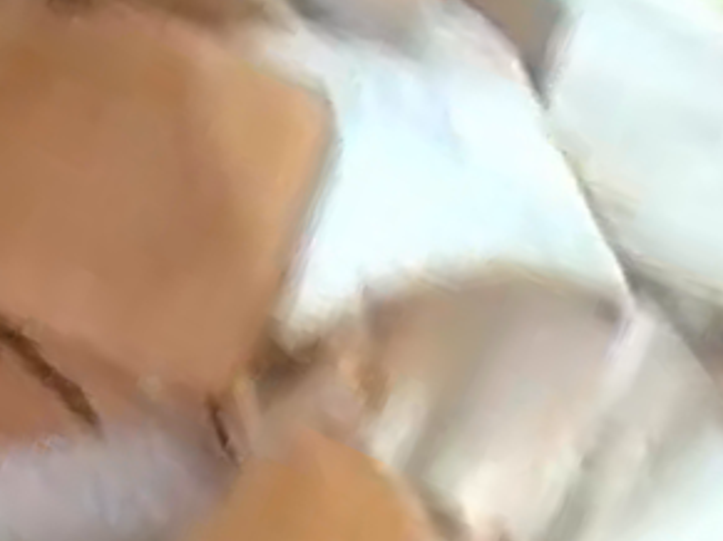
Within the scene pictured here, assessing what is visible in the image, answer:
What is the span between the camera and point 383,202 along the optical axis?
642 millimetres

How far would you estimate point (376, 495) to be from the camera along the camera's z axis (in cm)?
59.7

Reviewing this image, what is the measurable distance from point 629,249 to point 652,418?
94 millimetres

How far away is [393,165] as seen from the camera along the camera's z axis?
643mm

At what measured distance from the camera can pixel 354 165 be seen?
639 millimetres

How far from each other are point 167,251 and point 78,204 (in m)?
0.039

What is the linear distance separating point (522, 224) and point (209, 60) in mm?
142

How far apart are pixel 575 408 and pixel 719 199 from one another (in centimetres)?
11.5

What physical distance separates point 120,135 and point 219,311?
75 mm

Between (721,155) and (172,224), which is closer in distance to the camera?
(172,224)

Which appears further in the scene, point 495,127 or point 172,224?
point 495,127

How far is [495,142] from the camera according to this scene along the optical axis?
65.2cm

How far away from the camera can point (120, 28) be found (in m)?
0.608

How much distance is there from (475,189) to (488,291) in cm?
6.2

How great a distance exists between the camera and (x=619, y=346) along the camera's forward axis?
0.588 meters

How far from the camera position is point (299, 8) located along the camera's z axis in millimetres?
654

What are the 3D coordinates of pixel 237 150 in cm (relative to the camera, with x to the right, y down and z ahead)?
(-4.4, -4.3, 58.8)

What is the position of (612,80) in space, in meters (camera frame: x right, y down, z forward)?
(0.102, -0.078, 0.698)

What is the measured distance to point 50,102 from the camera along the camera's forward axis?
1.996ft

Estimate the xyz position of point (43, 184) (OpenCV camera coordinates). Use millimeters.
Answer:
(-117, -31, 602)
